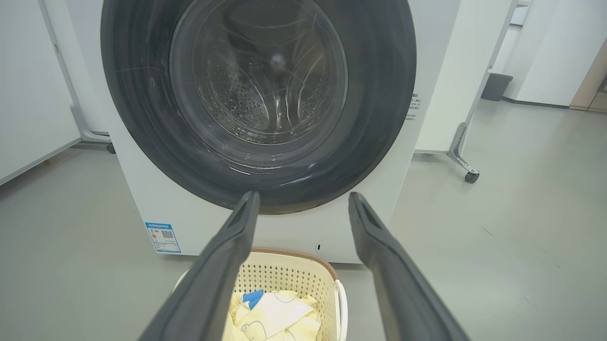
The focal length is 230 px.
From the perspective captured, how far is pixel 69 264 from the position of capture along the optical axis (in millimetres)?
589

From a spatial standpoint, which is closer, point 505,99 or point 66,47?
point 66,47

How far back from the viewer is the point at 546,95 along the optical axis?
9.057 ft

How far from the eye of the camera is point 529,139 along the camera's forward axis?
5.314ft

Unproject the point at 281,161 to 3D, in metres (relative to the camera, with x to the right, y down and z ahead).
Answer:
(-0.041, -0.008, 0.471)

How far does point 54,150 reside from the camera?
96.6 cm

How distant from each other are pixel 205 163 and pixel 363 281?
0.481m

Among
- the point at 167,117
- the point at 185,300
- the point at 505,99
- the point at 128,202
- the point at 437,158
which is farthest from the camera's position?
the point at 505,99

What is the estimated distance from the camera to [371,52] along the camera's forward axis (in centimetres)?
33.0

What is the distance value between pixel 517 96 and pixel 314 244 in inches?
143.23

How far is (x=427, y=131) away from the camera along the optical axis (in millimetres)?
1127

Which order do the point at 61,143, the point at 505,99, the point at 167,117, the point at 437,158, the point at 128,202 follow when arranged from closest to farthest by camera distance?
the point at 167,117, the point at 128,202, the point at 61,143, the point at 437,158, the point at 505,99

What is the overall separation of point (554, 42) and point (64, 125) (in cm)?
436.6

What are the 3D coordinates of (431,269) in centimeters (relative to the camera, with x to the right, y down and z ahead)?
(36.2, 28.9, 64.5)

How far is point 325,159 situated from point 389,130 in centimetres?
12.1

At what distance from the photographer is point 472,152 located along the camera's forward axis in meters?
1.377

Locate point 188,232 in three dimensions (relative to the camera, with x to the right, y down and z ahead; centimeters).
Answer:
(-27.2, 16.1, 56.1)

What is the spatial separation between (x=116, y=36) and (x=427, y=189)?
1.086 metres

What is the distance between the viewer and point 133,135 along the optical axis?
1.324ft

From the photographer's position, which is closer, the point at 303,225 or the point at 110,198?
the point at 303,225

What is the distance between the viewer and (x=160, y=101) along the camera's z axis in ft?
1.287

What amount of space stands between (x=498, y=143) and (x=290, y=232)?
1.682m
